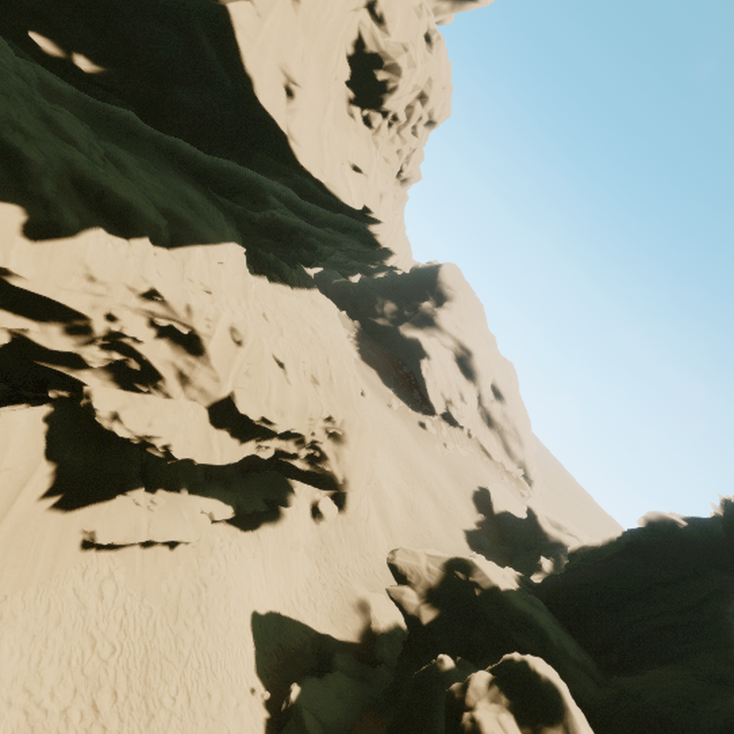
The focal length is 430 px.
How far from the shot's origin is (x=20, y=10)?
927cm

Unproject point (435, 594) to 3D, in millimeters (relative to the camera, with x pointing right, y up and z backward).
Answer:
(2950, -9563, -18890)

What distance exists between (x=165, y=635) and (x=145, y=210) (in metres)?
13.6

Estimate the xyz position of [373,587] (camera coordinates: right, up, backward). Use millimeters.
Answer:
(432, -12783, -26100)

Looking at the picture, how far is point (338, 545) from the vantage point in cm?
2685

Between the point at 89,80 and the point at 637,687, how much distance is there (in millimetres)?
22824

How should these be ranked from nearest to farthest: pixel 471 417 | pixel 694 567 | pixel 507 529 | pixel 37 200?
pixel 37 200 → pixel 694 567 → pixel 507 529 → pixel 471 417

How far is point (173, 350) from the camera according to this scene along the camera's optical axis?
14259mm

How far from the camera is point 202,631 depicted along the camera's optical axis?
15.5 m

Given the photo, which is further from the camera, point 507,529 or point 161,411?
point 507,529

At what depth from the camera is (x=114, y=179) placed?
45.4 ft

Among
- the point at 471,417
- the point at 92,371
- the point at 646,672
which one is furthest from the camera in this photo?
the point at 471,417

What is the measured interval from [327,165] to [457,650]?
17.9 meters

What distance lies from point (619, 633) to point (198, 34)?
25209mm

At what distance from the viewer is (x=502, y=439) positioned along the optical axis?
2805 inches

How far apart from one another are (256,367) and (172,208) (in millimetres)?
6567

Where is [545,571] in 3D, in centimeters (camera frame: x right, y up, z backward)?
(1443, -1634, -3559)

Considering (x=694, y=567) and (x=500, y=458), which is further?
(x=500, y=458)

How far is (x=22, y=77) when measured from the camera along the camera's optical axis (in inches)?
568

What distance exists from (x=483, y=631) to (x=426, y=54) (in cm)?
2444

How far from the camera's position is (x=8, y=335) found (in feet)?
37.1

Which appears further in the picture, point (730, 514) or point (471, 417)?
point (471, 417)

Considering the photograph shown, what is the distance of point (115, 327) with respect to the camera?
12.6 metres
